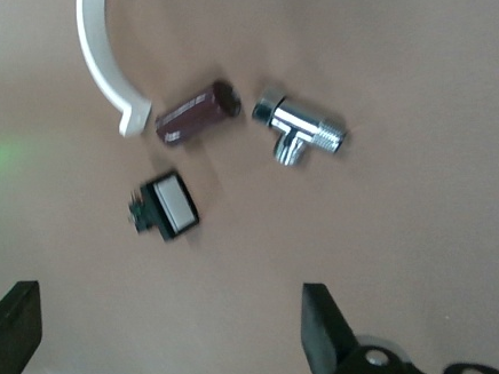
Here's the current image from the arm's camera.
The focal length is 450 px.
**In a frame centered on the chrome valve fitting with image x pointing right, is the x coordinate of the white curved clamp negative or positive?**
Negative.

**For someone behind the camera facing the same way, is the white curved clamp on their left-hand side?**
Yes.

**From the middle of the image, which direction, left or right, should a sideways sweep go so that it meets the black square-faced switch on its way to the border?**
Left.

**In the camera's view, shifting the gripper which way, right or left, would narrow the sideways gap to the chrome valve fitting?**
Right.

**Would the centre of the photo get closer to the black square-faced switch if the black square-faced switch were nudged slightly leftward?**
No.

